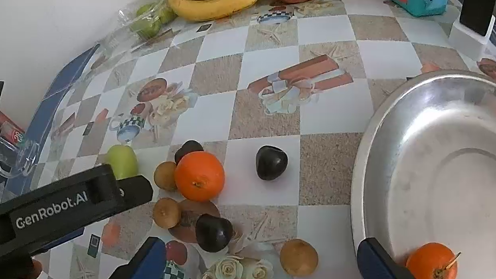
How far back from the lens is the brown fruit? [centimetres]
14.5
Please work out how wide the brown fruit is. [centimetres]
2.5
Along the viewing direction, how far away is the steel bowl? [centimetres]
15.9
